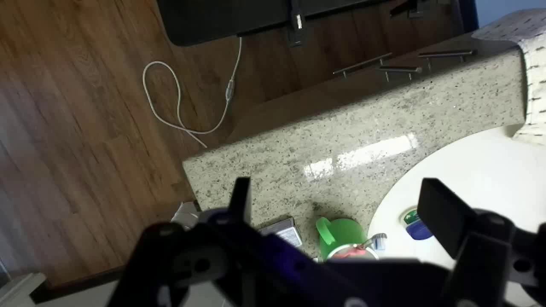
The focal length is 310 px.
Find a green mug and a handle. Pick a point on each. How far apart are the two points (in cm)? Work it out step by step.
Green mug: pixel (342, 233), depth: about 44.3 cm
Handle: pixel (323, 223), depth: about 43.8 cm
Difference across the image: about 3.2 cm
Depth difference = 44.3 - 43.8 = 0.5 cm
Total distance = sqrt(difference across the image^2 + depth difference^2) = sqrt(3.2^2 + 0.5^2) = 3.2 cm
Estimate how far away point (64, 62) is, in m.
1.189
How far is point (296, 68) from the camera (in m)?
1.200
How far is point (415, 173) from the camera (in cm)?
47.2
